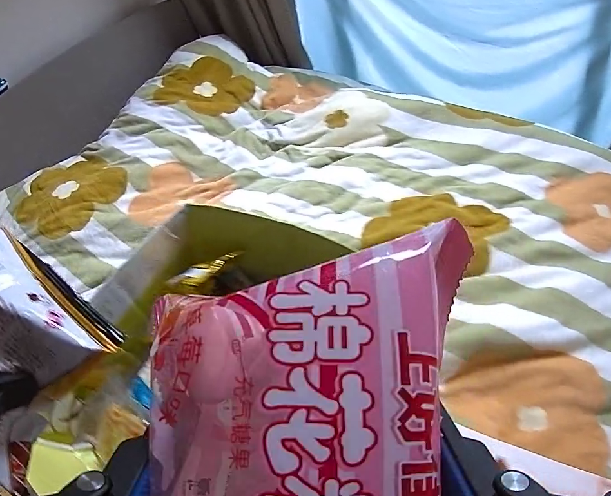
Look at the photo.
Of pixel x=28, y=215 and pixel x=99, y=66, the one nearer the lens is pixel x=28, y=215.
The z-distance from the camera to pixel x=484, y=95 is 109.6 cm.
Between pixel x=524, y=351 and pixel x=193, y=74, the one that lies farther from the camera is pixel x=193, y=74.
